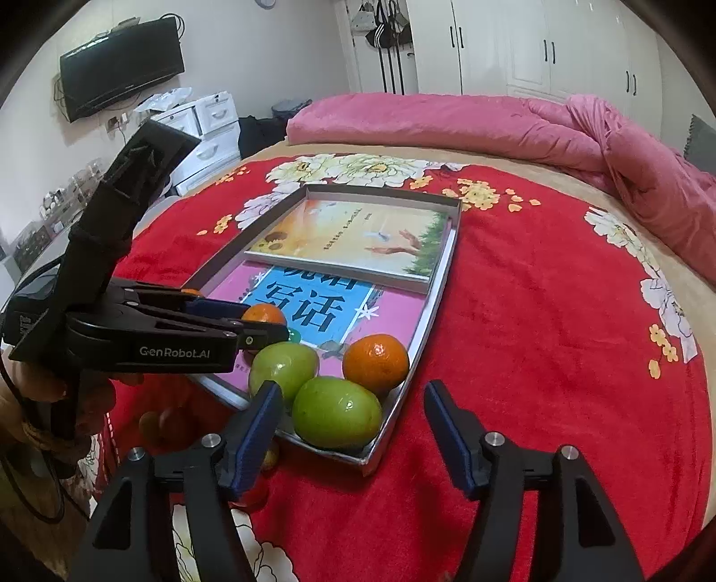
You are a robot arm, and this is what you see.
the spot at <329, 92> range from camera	2.269 metres
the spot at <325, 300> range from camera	0.237 metres
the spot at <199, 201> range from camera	0.466 metres
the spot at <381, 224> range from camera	0.301 metres
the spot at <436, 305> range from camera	0.189 metres
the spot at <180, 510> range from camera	0.124 metres
